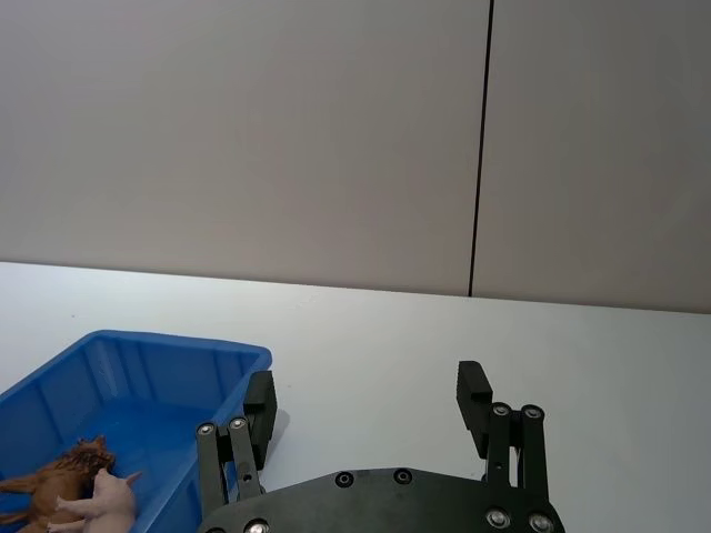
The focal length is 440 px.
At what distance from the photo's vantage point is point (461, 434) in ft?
1.200

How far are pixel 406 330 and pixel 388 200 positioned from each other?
16.9 cm

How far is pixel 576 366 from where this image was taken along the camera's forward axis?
44.0 centimetres

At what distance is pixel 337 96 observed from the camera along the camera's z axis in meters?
0.526

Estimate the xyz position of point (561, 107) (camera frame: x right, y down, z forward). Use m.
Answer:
(0.226, -0.174, 0.472)

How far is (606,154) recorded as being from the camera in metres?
0.480

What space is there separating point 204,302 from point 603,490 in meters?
0.492

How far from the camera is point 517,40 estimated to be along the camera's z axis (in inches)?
18.05

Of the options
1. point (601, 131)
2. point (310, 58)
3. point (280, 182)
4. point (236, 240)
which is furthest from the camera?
point (236, 240)

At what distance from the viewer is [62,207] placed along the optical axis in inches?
27.35

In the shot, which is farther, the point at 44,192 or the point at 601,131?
the point at 44,192

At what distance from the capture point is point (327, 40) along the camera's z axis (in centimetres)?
50.4

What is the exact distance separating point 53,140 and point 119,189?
0.117 meters

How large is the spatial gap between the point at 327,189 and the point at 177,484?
1.340 ft

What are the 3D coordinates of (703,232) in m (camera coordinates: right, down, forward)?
(0.392, -0.039, 0.485)

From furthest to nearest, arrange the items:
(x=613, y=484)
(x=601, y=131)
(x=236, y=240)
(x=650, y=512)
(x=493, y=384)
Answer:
(x=236, y=240), (x=601, y=131), (x=493, y=384), (x=613, y=484), (x=650, y=512)

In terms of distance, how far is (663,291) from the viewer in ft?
1.719

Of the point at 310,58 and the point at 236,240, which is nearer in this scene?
the point at 310,58

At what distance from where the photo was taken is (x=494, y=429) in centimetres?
14.4

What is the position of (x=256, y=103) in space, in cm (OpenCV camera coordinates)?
(-12.4, -20.8, 55.5)

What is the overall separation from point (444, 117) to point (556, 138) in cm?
12.6

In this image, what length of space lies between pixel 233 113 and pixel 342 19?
0.181m

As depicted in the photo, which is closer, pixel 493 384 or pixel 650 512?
pixel 650 512
